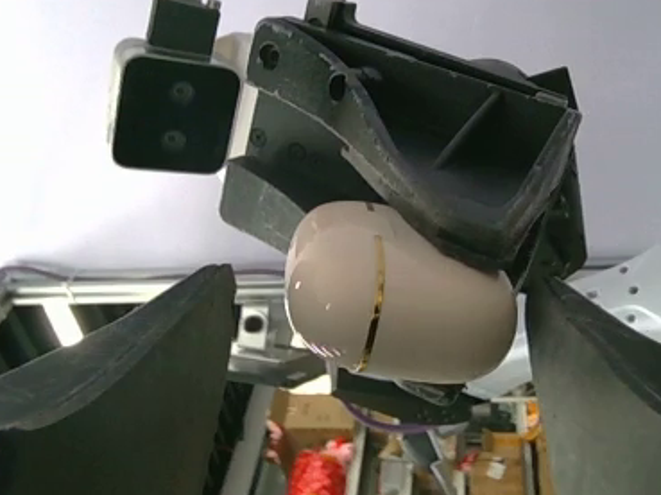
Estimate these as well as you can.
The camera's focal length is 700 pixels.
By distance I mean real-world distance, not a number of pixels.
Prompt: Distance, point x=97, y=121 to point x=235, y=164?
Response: about 59.2 cm

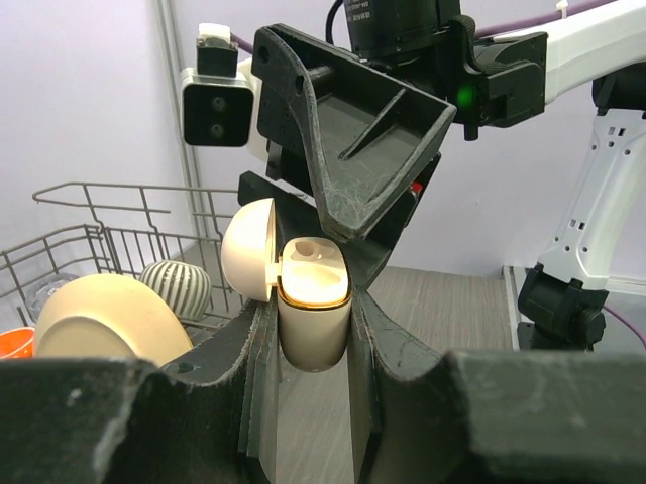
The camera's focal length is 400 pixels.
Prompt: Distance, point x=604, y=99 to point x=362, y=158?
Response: about 41.0 cm

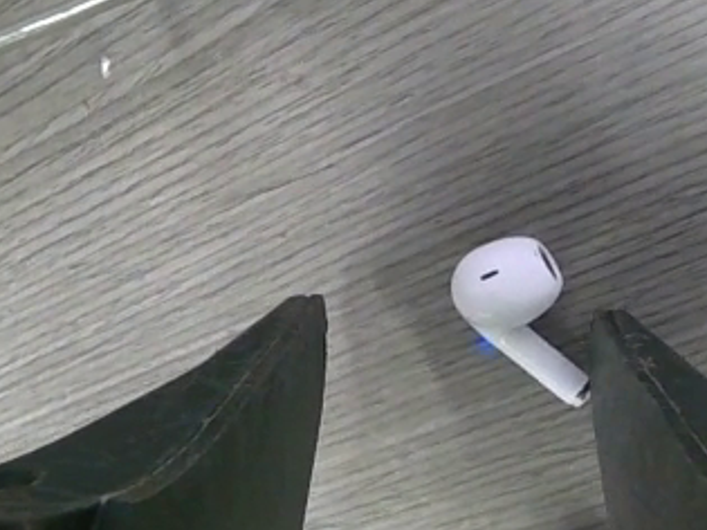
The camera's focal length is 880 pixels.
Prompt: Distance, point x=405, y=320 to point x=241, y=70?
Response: about 5.6 cm

